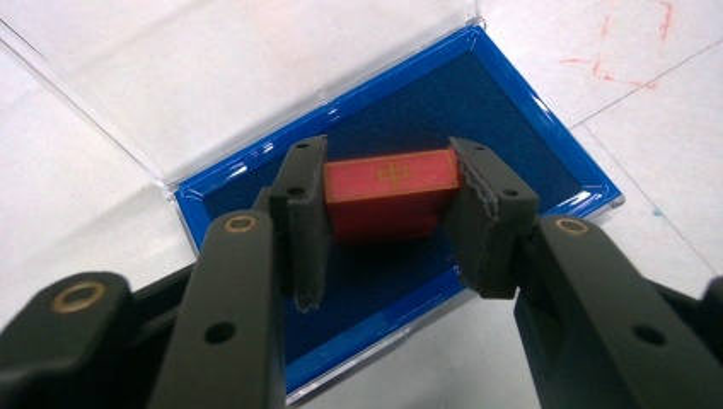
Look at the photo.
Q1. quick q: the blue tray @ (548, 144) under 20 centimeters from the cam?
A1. yes

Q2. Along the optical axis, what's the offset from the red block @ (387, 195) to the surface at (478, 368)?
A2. 3.0 centimeters

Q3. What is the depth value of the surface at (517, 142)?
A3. 13.1 centimeters

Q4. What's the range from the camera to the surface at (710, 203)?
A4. 13.2 centimeters

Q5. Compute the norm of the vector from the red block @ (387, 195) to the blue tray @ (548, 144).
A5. 7.0 centimeters

